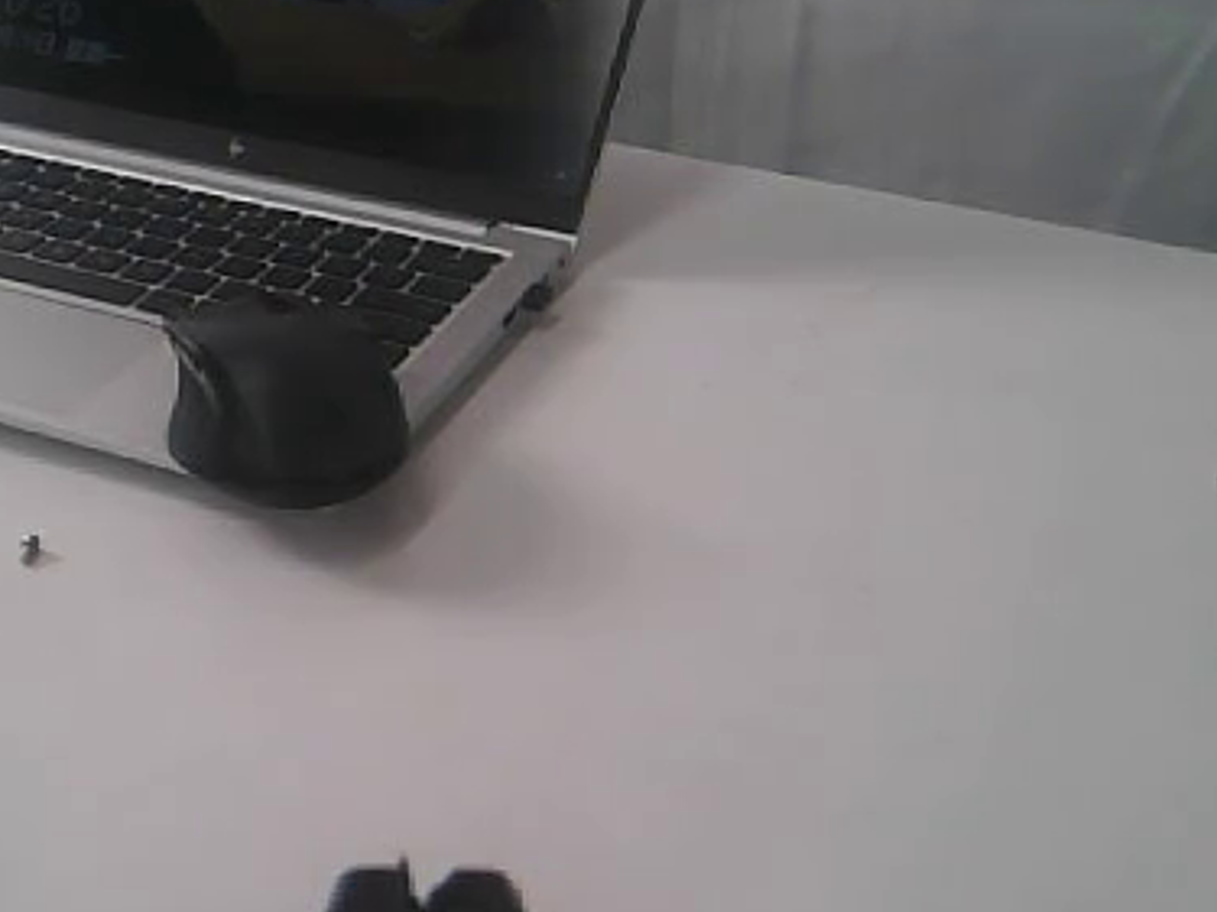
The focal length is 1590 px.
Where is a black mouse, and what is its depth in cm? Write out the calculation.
Pixel: (287, 407)
Edge pixels: (173, 405), (404, 405)
Size in the image = 404 - 173 = 231 px
True size ≈ 6.7 cm
Distance from the camera = focal length × true size / size in the image = 1590 × 6.7 / 231 = 46.1 cm
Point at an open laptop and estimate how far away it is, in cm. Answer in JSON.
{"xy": [215, 144], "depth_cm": 64.8}
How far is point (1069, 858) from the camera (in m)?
0.36
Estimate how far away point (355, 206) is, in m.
0.63
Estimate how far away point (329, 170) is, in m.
0.64
